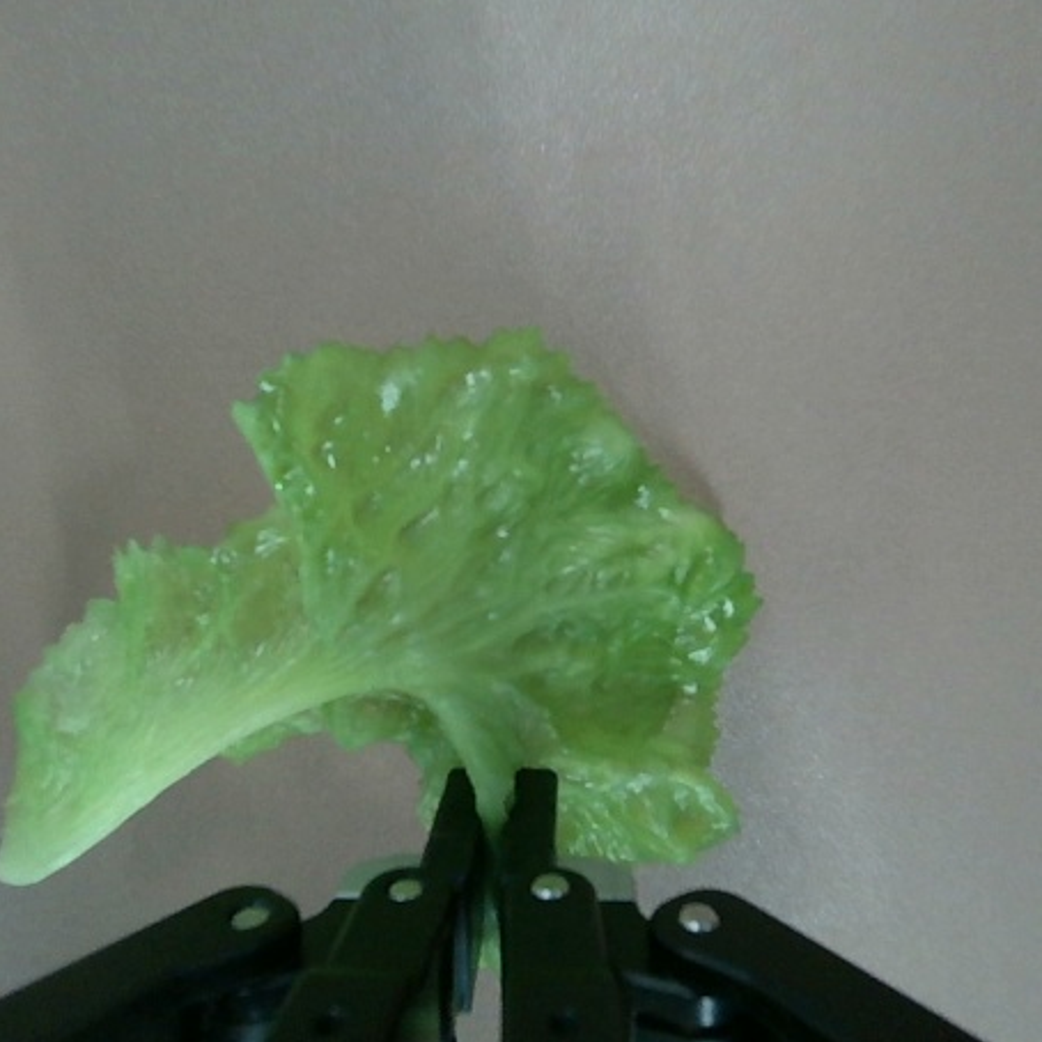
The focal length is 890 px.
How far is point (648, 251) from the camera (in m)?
0.181
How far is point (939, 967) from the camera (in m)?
0.212
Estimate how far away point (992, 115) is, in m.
0.175
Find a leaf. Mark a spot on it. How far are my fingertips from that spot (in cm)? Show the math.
Where the fingertips would meet: pixel (500, 855), depth ≈ 16.4 cm
Leaf: pixel (416, 627), depth ≈ 14.1 cm
Forward = object depth − fingertip depth = 14.1 − 16.4 = -2.3 cm
Right of the fingertips ≈ -1.2 cm
Down from the fingertips ≈ -4.5 cm
Straight-line distance = √(forward² + right² + down²) = √((-2.3)² + (-1.2)² + (-4.5)²) = 5.2 cm
